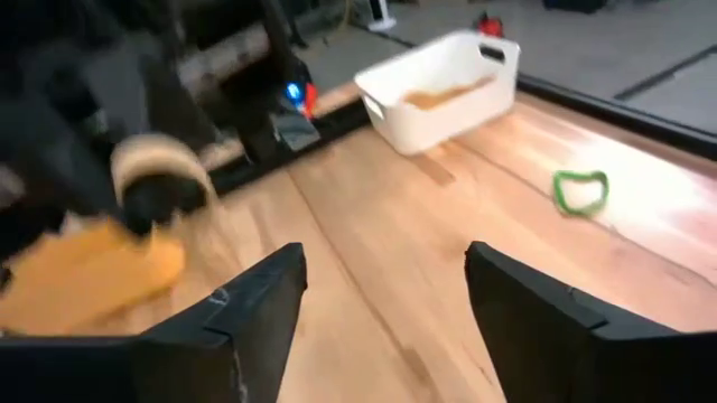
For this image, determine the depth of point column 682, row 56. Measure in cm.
191.7cm
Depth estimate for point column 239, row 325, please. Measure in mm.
60mm
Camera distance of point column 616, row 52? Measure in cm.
214.7cm
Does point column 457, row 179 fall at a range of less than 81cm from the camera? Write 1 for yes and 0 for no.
1
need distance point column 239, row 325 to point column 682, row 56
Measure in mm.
2675mm
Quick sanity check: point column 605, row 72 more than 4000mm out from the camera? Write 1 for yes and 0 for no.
0
